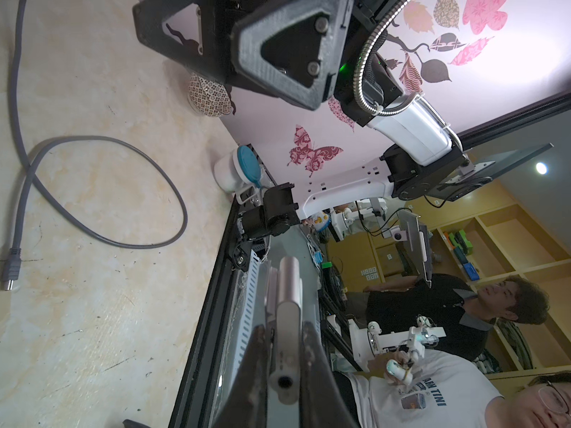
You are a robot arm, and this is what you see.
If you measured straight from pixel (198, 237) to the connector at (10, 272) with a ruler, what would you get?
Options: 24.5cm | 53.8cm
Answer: 24.5cm
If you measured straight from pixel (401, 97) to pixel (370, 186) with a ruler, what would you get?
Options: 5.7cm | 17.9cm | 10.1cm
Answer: 17.9cm
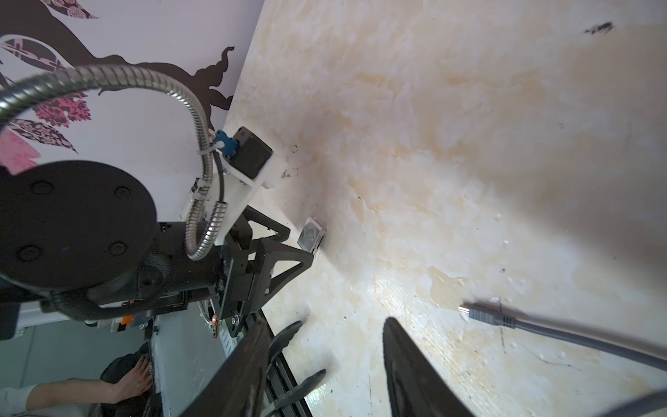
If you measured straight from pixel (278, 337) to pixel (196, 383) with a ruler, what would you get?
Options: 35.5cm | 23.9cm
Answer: 35.5cm
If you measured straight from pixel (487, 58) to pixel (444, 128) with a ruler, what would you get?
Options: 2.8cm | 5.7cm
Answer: 5.7cm
